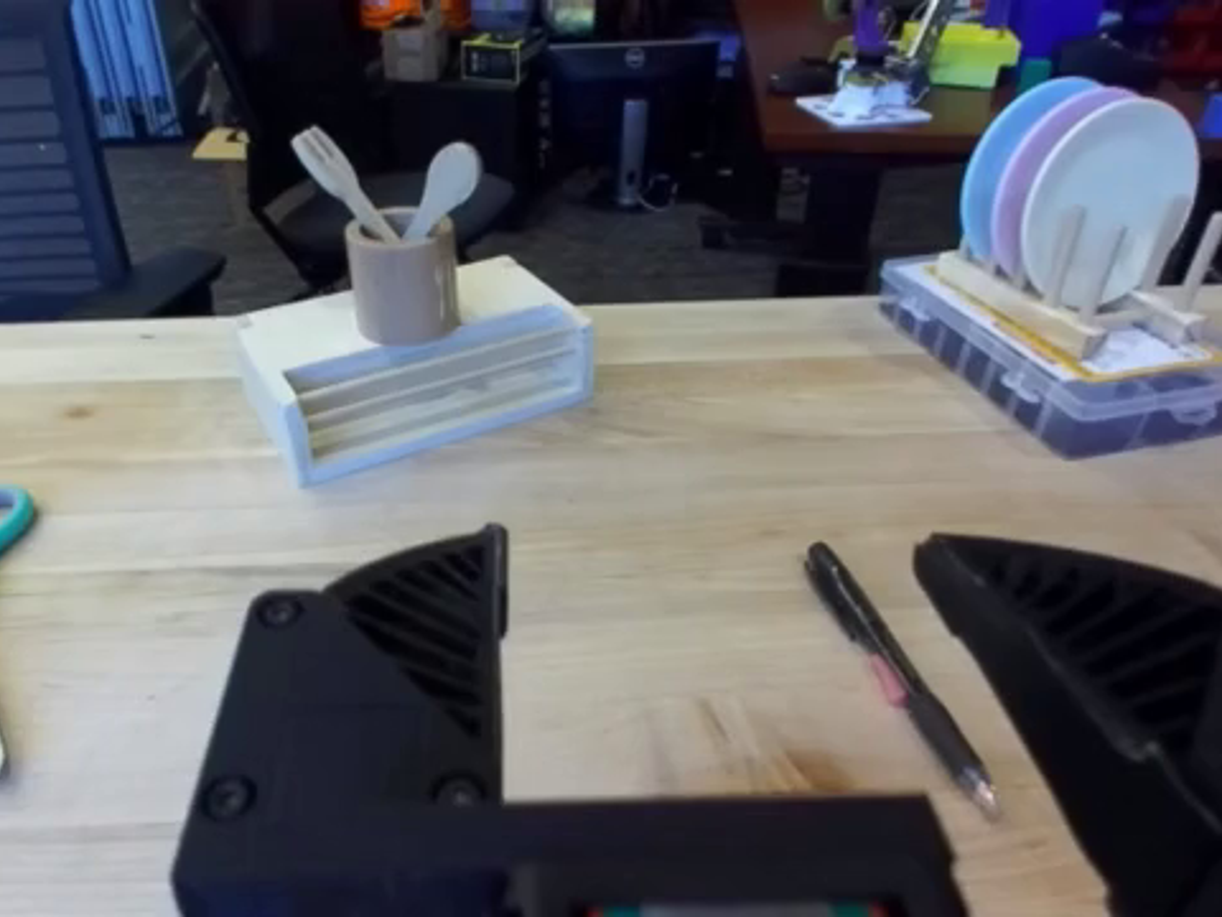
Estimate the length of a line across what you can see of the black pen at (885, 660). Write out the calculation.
True size ≈ 13.3 cm
Opposite edges: (810, 553), (995, 815)
Size in pixels = √((995 - 810)² + (815 - 553)²) = 321 px
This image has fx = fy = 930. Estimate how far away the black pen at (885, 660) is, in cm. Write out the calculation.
Depth = focal length × true size / size in pixels = 930 × 13.3 / 321 = 38.5 cm
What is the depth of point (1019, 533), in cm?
45.1
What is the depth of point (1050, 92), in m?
0.532
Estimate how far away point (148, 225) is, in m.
2.957
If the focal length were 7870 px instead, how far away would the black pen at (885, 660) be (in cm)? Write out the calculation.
Depth = focal length × true size / size in pixels = 7870 × 13.3 / 321 = 326.1 cm
